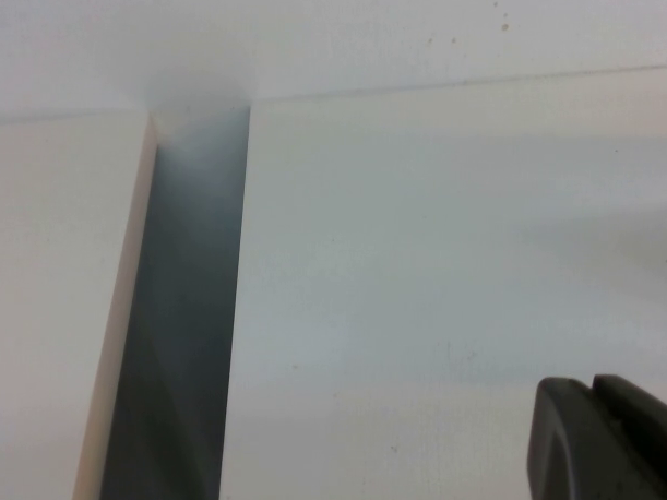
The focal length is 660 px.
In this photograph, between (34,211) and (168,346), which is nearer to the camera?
(34,211)

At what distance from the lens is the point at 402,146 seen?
51.9 cm

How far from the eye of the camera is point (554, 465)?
0.098 metres

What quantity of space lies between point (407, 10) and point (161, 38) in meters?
0.210

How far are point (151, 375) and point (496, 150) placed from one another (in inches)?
20.69

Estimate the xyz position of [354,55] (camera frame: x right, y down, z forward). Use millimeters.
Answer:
(18, -170, 580)

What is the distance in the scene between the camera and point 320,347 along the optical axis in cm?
35.6

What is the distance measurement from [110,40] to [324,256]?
0.971 feet

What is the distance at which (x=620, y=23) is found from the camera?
1.870 ft

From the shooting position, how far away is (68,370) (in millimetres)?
362

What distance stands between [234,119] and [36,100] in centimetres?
17.6

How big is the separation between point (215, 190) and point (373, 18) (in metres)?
0.227

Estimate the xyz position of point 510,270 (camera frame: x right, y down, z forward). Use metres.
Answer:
(0.106, 0.012, 0.396)

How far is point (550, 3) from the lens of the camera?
0.559 metres

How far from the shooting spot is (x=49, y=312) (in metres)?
0.401

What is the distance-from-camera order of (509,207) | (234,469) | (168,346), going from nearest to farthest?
1. (234,469)
2. (509,207)
3. (168,346)

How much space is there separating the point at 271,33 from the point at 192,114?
4.18 inches

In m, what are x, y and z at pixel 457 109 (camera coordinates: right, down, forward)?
(0.105, -0.118, 0.560)

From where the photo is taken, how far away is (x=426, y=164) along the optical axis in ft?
1.630

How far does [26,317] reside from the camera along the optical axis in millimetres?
398

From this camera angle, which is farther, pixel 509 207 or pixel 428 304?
pixel 509 207

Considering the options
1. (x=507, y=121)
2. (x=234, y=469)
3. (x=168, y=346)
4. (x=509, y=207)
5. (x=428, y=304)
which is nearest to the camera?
(x=234, y=469)
